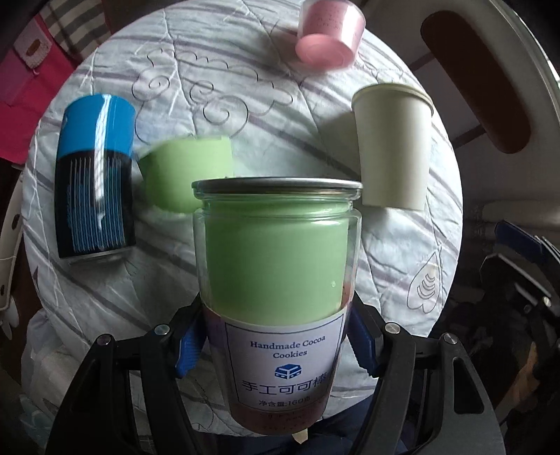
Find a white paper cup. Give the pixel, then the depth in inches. x=394, y=147, 4.3 inches
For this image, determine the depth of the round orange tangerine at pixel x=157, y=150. I can't find the round orange tangerine in this picture.
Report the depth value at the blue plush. I can't find the blue plush in this picture.
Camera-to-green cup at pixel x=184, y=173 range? Its depth is about 3.9 inches.
